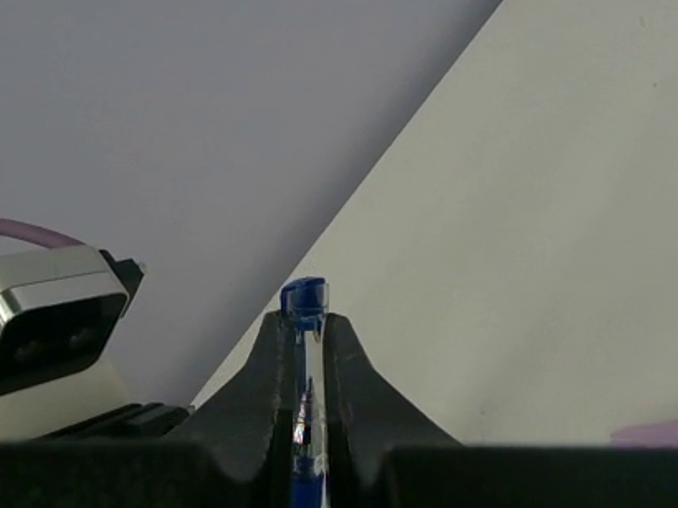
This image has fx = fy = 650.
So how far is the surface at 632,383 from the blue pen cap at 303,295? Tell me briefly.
They're about 336 mm apart.

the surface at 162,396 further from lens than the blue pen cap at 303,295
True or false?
True

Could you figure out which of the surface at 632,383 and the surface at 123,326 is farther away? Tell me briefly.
The surface at 123,326 sits farther back.

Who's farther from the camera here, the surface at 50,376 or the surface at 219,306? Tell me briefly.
That's the surface at 219,306.

